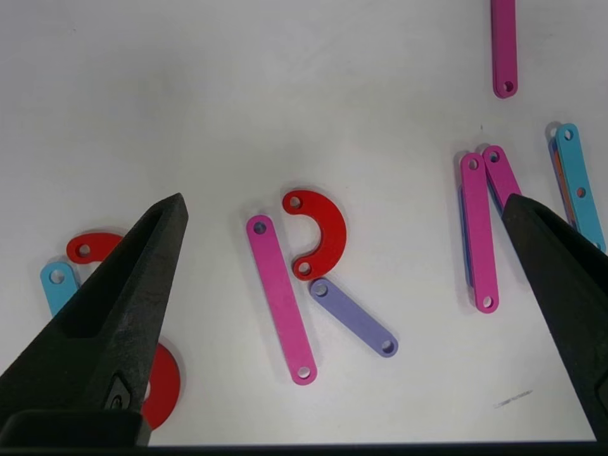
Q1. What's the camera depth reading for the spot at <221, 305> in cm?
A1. 30.6 cm

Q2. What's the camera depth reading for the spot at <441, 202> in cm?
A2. 33.0 cm

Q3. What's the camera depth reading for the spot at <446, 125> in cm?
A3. 32.9 cm

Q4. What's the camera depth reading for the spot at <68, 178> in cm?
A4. 29.0 cm

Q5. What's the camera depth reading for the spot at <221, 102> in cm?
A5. 30.3 cm

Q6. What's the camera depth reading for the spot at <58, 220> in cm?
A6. 28.9 cm

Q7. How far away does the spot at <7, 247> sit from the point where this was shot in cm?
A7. 28.5 cm

